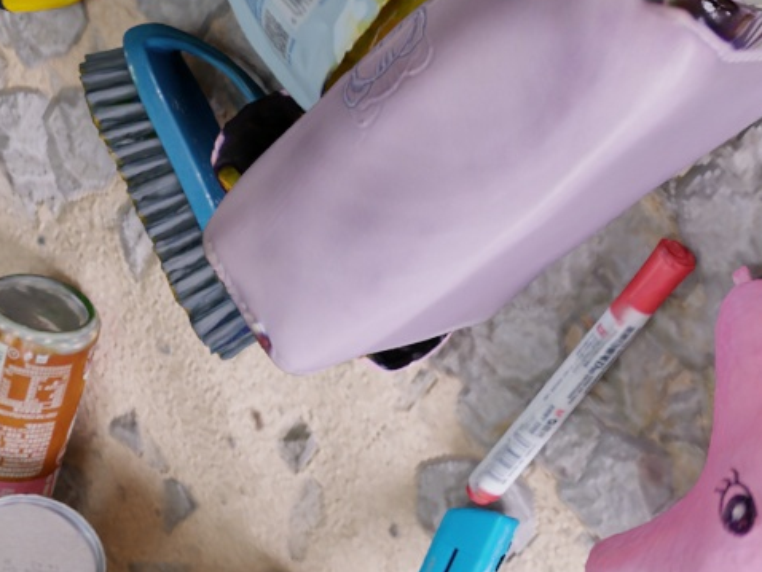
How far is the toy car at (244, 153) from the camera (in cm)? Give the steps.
Edges: (238, 110), (400, 369)
Real span: about 12.3 cm
Span in the image = sqrt((400 - 238)^2 + (369 - 110)^2) = 305 px
Focal length: about 1460 px
Distance from the camera = focal length * real span / span in the image = 1460 * 12.3 / 305 = 58.9 cm
